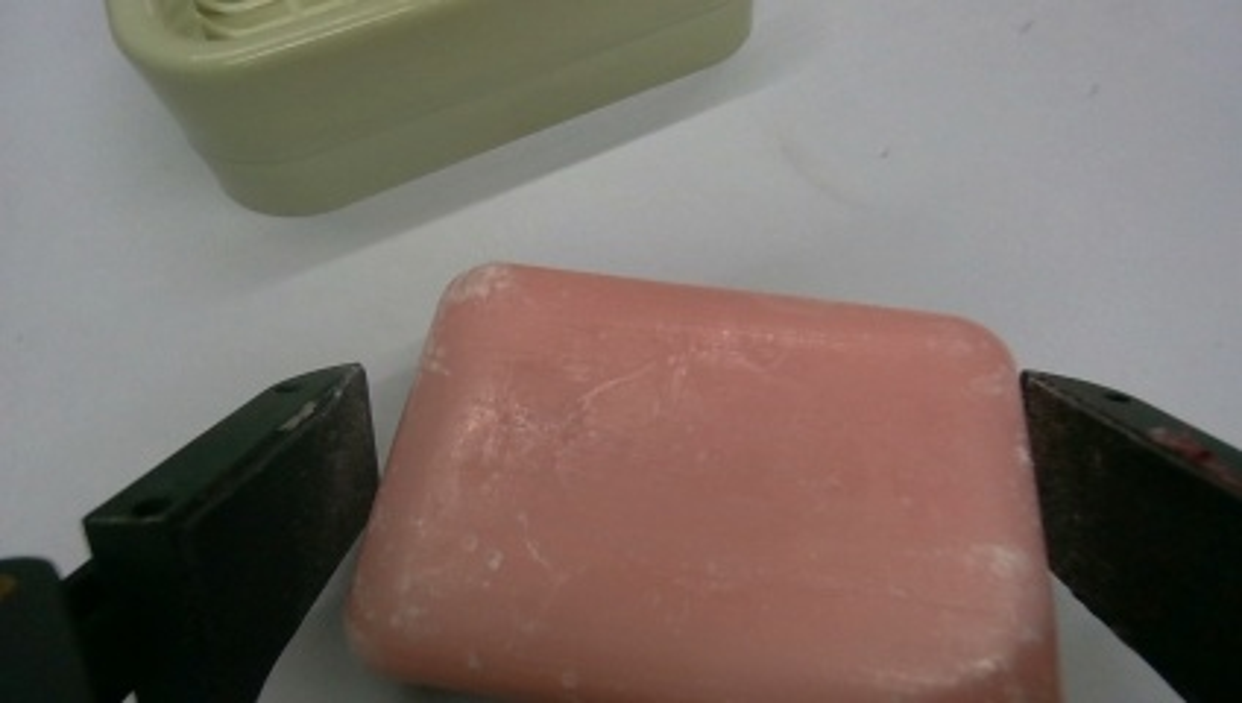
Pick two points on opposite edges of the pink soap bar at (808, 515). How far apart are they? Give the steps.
Actual size ≈ 7.0 cm
Edges: (386, 467), (1044, 543)
Size in the image = sqrt((1044 - 386)^2 + (543 - 467)^2) = 662 px
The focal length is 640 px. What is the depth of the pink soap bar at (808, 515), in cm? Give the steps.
Depth = focal length * actual size / size in the image = 640 * 7.0 / 662 = 6.8 cm
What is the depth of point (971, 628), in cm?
6.4
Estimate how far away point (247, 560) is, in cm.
6.2
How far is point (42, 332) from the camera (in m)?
0.114
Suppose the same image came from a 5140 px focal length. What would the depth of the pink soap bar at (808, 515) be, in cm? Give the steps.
Depth = focal length * actual size / size in the image = 5140 * 7.0 / 662 = 54.4 cm
